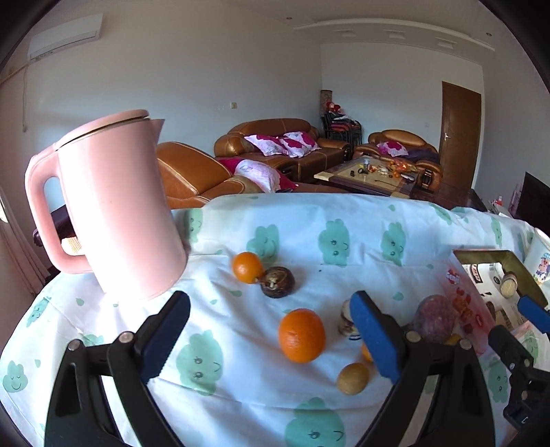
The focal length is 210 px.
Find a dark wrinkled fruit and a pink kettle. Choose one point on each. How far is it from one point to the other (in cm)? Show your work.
Dark wrinkled fruit: pixel (277, 281), depth: about 22.2 cm
Pink kettle: pixel (103, 163), depth: about 14.2 cm
Difference in the image plane: about 20.0 cm
Depth difference = 22.2 - 14.2 = 8.0 cm
Straight-line distance = sqrt(difference in the image plane^2 + depth difference^2) = sqrt(20.0^2 + 8.0^2) = 21.5 cm
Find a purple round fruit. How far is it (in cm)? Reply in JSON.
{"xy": [434, 320], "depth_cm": 13.5}
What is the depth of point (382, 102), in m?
3.077
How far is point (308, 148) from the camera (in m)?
2.697
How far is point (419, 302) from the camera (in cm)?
19.3
